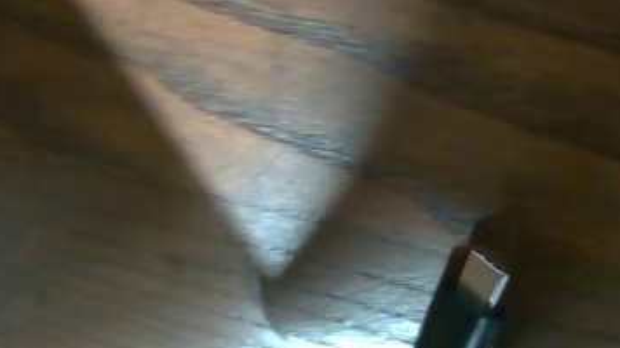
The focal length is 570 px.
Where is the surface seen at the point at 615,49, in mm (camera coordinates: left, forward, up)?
(-43, 80, 17)

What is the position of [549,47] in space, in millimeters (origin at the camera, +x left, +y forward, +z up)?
(-35, 83, 18)

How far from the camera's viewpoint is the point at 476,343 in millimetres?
92

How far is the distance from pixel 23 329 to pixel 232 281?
2.34 inches

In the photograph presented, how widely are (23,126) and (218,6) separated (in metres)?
0.05

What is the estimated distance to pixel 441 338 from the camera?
0.10 metres

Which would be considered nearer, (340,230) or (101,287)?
(340,230)

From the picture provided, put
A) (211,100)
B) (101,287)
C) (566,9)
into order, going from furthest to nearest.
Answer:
1. (101,287)
2. (211,100)
3. (566,9)

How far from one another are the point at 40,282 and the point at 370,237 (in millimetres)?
77

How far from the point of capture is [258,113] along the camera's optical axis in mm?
99

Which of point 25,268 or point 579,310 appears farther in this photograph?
point 25,268

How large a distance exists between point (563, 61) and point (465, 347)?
4.8 cm

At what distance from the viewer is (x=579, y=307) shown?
9.1 centimetres

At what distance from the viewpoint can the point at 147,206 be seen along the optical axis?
11.2 cm

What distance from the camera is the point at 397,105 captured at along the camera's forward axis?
0.300 feet

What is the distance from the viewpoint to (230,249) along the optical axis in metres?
0.11

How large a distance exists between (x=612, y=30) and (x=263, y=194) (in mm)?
61

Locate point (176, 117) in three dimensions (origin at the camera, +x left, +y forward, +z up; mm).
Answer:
(24, 104, 10)

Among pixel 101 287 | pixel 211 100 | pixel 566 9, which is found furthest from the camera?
pixel 101 287

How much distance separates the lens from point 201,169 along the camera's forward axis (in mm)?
106

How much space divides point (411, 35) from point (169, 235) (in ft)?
0.20

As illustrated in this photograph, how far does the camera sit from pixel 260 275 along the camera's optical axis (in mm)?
108
